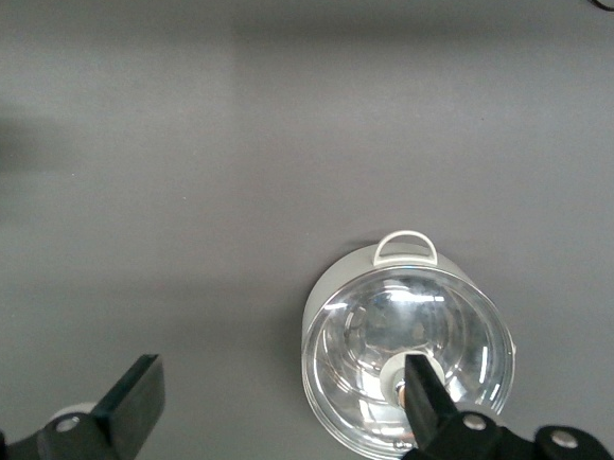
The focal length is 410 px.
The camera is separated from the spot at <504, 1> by 52.5 cm.
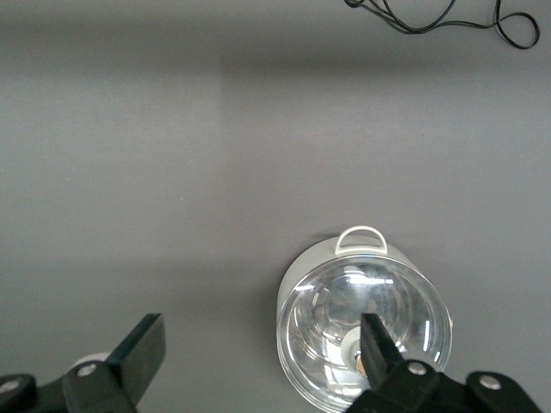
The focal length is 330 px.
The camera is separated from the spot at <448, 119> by 54.7 cm.
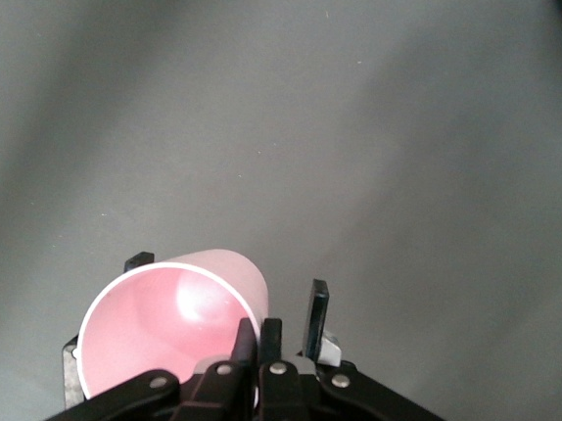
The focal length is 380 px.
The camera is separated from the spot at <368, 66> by 45.1 cm.
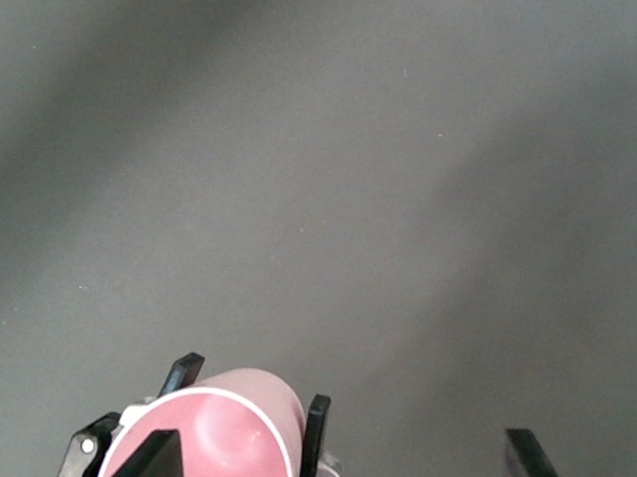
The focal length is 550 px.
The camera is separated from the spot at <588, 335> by 54.4 cm.
